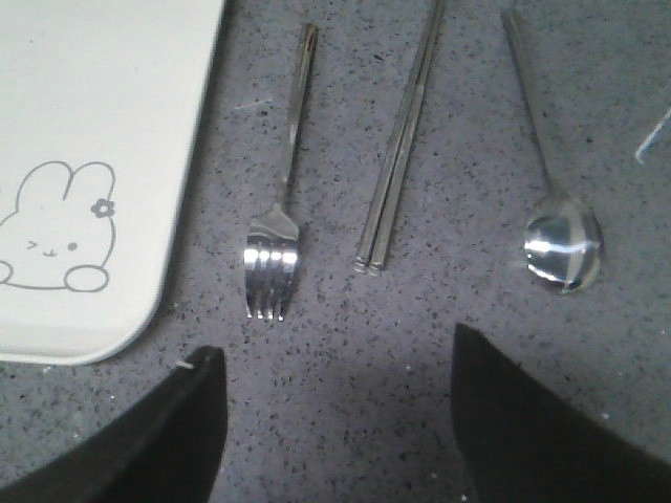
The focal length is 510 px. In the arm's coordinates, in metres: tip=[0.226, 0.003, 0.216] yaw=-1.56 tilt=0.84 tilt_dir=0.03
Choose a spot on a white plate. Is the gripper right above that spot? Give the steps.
White plate: at (103, 79)
Spot straight below the gripper: (352, 439)
Error right in the image ≈ -0.135 m
Error up in the image ≈ 0.194 m
Image right, in the arm's axes = (cos(yaw), sin(yaw)) = (cos(-1.56), sin(-1.56)) = (0.011, -1.000)
Image up, in the arm's axes = (-sin(yaw), cos(yaw)) = (1.000, 0.011)
Move = error right × image right + error up × image up = -0.135 × (0.011, -1.000) + 0.194 × (1.000, 0.011) = (0.193, 0.137) m
New position = tip + move = (0.226, 0.003) + (0.193, 0.137) = (0.419, 0.140) m
Distance to move = √(0.193² + 0.137²) = 0.237 m
Lined up (within 0.02 m)? 0.237 ≥ 0.02, so no
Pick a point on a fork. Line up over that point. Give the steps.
Fork: at (271, 252)
Spot straight below the gripper: (352, 439)
Error right in the image ≈ -0.036 m
Error up in the image ≈ 0.081 m
Image right, in the arm's axes = (cos(yaw), sin(yaw)) = (cos(-1.56), sin(-1.56)) = (0.011, -1.000)
Image up, in the arm's axes = (-sin(yaw), cos(yaw)) = (1.000, 0.011)
Move = error right × image right + error up × image up = -0.036 × (0.011, -1.000) + 0.081 × (1.000, 0.011) = (0.081, 0.037) m
New position = tip + move = (0.226, 0.003) + (0.081, 0.037) = (0.307, 0.040) m
Distance to move = √(0.081² + 0.037²) = 0.089 m
Lined up to begin with (within 0.02 m)? 0.089 ≥ 0.02, so no
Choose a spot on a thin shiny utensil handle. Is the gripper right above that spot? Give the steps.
Thin shiny utensil handle: at (308, 37)
Spot straight below the gripper: (352, 439)
Error right in the image ≈ -0.019 m
Error up in the image ≈ 0.225 m
Image right, in the arm's axes = (cos(yaw), sin(yaw)) = (cos(-1.56), sin(-1.56)) = (0.011, -1.000)
Image up, in the arm's axes = (-sin(yaw), cos(yaw)) = (1.000, 0.011)
Move = error right × image right + error up × image up = -0.019 × (0.011, -1.000) + 0.225 × (1.000, 0.011) = (0.225, 0.021) m
New position = tip + move = (0.226, 0.003) + (0.225, 0.021) = (0.451, 0.024) m
Distance to move = √(0.225² + 0.021²) = 0.226 m
Lined up (within 0.02 m)? 0.226 ≥ 0.02, so no
